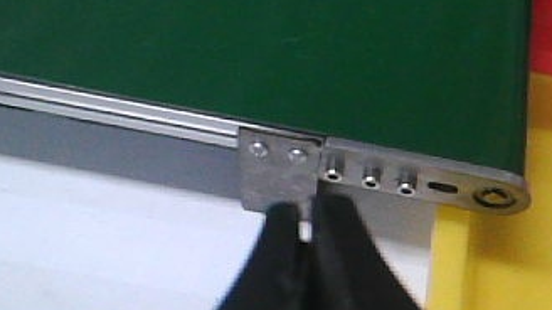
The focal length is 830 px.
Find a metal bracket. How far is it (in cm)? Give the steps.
Location: (286, 167)
Endpoints: (241, 168), (510, 172)
Size in pixels = sqrt((510 - 241)^2 + (172 - 168)^2) = 269 px
Physical size ≈ 10.8 cm
Distance from the camera = focal length * physical size / size in pixels = 830 * 10.8 / 269 = 33.3 cm
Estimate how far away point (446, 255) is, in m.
0.336
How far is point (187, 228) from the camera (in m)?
0.370
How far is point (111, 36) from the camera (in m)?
0.343
